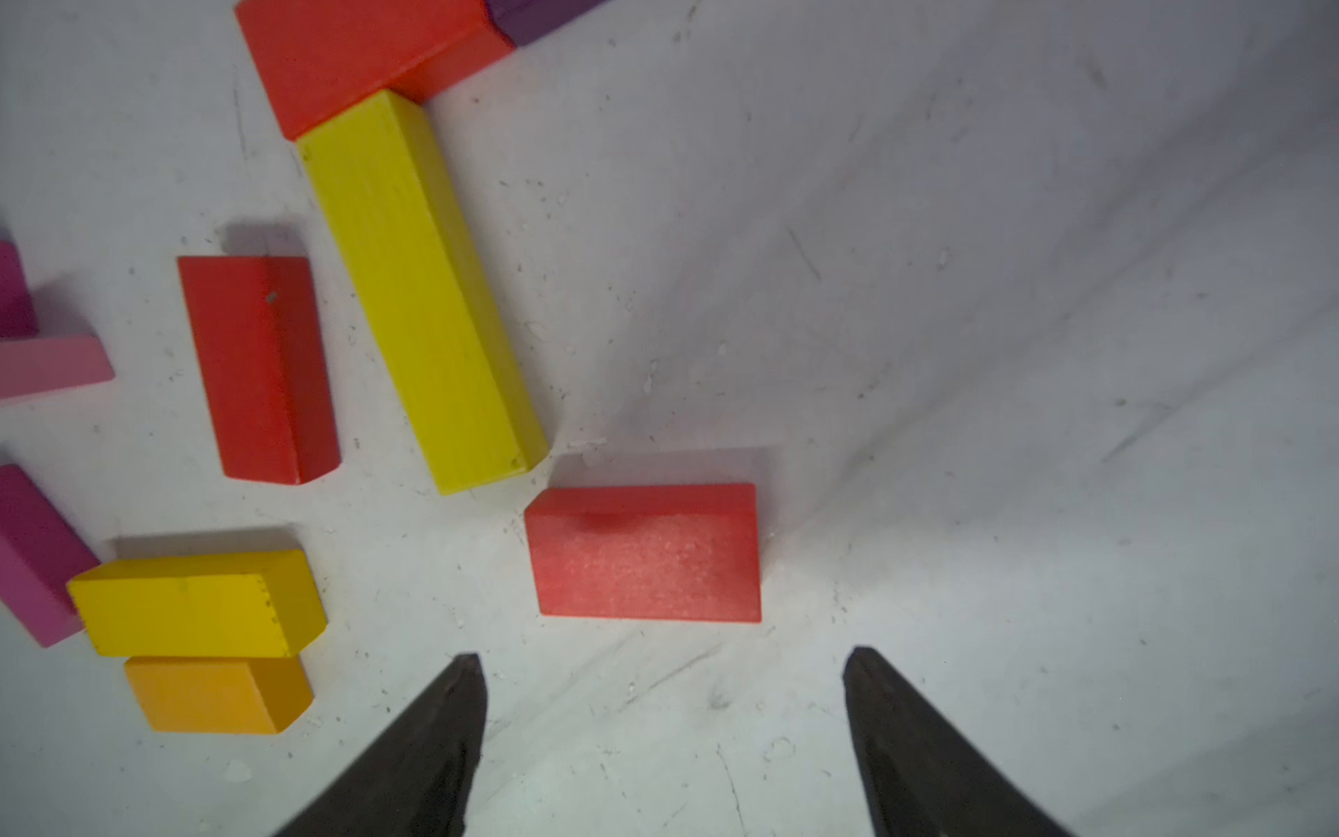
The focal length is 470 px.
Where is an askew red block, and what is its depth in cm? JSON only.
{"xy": [332, 50], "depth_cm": 10.6}
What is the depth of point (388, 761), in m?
0.067
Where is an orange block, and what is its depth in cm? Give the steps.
Pixel: (192, 692)
Opposite edges: (136, 695), (312, 695)
Span in the image = 312 - 136 = 176 px
Actual span ≈ 6.3 cm
Distance = focal length · actual span / span in the image = 470 · 6.3 / 176 = 16.8 cm
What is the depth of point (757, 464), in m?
0.125
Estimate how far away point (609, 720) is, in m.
0.154
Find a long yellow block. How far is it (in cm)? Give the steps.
Pixel: (369, 155)
Opposite edges: (366, 314), (482, 271)
Span in the image = √((482 - 366)² + (314 - 271)²) = 124 px
Actual span ≈ 3.1 cm
Distance = focal length · actual span / span in the image = 470 · 3.1 / 124 = 11.8 cm
